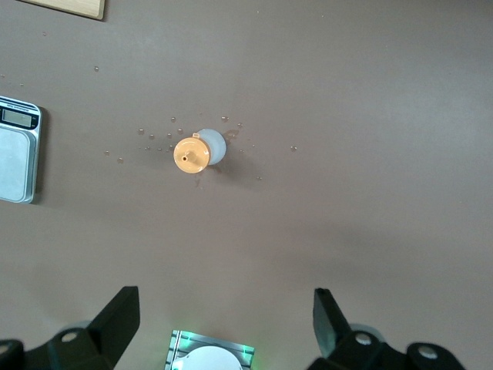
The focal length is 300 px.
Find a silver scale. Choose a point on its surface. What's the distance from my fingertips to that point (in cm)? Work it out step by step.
Where the fingertips would meet: pixel (228, 294), depth ~ 16.4 cm
Silver scale: pixel (19, 116), depth ~ 57.0 cm
Forward = object depth - fingertip depth = 57.0 - 16.4 = 40.6 cm
Right of the fingertips ~ -43.1 cm
Down from the fingertips ~ -19.5 cm
Distance = sqrt(forward**2 + right**2 + down**2) = sqrt(40.6**2 + (-43.1)**2 + (-19.5)**2) = 62.3 cm
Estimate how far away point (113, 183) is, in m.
0.616
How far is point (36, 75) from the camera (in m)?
0.574
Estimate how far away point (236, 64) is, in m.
0.560
